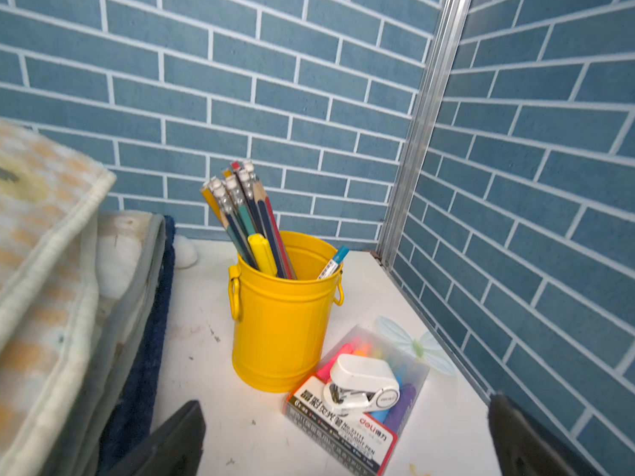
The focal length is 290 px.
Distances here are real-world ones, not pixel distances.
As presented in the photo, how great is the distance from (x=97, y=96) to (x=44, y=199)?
0.287 metres

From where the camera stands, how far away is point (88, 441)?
0.502 ft

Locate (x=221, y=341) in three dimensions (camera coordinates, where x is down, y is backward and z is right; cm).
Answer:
(10.5, -31.9, -10.2)

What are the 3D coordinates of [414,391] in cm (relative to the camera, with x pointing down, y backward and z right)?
(15.0, -29.1, 10.3)

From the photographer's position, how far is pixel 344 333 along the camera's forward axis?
37.1 centimetres

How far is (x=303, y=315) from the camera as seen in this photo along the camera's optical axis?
251 millimetres

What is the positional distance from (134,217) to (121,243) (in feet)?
0.123

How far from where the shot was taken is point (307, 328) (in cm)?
26.1

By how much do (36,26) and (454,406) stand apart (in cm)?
65.7

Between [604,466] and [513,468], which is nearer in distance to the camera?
[513,468]

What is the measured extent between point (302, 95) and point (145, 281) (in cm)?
33.9

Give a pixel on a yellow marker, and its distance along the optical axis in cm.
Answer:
(261, 251), 23.7 cm

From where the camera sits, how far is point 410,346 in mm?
376

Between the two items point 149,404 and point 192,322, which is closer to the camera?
point 149,404

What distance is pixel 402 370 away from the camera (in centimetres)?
31.9

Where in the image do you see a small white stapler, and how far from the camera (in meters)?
[362, 383], 0.242 meters

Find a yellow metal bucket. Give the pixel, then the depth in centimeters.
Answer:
[280, 320], 24.6 centimeters

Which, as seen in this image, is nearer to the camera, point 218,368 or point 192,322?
point 218,368

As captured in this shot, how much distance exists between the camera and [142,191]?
0.482 meters

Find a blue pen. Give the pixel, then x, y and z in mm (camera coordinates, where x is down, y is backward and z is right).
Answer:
[333,260], at (20, -268, 17)

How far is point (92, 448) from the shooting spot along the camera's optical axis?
15.3cm
